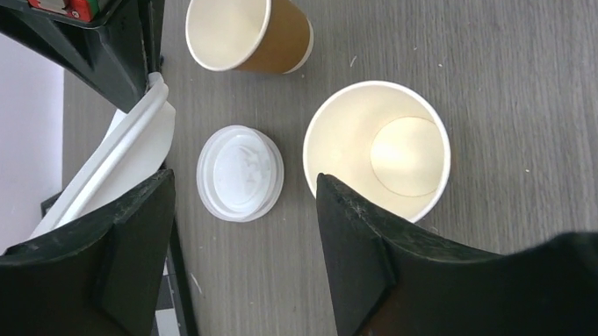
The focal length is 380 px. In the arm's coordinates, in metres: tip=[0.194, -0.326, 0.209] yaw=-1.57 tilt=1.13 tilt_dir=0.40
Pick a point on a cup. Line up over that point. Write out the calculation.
Cup: pixel (236, 10)
Spot straight below the gripper: (401, 178)
Gap right in the image ≈ -0.125 m
Gap up in the image ≈ 0.156 m
Image right, in the arm's axes = (cos(yaw), sin(yaw)) = (cos(-1.57), sin(-1.57)) = (0.001, -1.000)
Image up, in the arm's axes = (-sin(yaw), cos(yaw)) = (1.000, 0.001)
Move = gap right × image right + gap up × image up = -0.125 × (0.001, -1.000) + 0.156 × (1.000, 0.001) = (0.156, 0.125) m
New position = tip + move = (0.194, -0.326) + (0.156, 0.125) = (0.350, -0.201) m
Distance to move = √(0.156² + 0.125²) = 0.200 m
Lined up to begin with (within 0.02 m)? 0.200 ≥ 0.02, so no
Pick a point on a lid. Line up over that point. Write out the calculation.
Lid: pixel (239, 167)
Spot straight below the gripper: (401, 178)
Gap right in the image ≈ -0.148 m
Gap up in the image ≈ 0.012 m
Image right, in the arm's axes = (cos(yaw), sin(yaw)) = (cos(-1.57), sin(-1.57)) = (0.001, -1.000)
Image up, in the arm's axes = (-sin(yaw), cos(yaw)) = (1.000, 0.001)
Move = gap right × image right + gap up × image up = -0.148 × (0.001, -1.000) + 0.012 × (1.000, 0.001) = (0.012, 0.148) m
New position = tip + move = (0.194, -0.326) + (0.012, 0.148) = (0.206, -0.178) m
Distance to move = √(0.012² + 0.148²) = 0.148 m
Lined up to begin with (within 0.02 m)? 0.148 ≥ 0.02, so no
